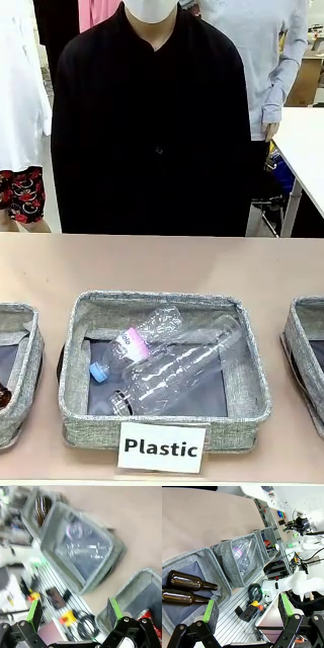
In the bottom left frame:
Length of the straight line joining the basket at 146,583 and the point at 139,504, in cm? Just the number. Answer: 25.0
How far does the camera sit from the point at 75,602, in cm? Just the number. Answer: 68.8
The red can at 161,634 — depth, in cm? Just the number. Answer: 25.7
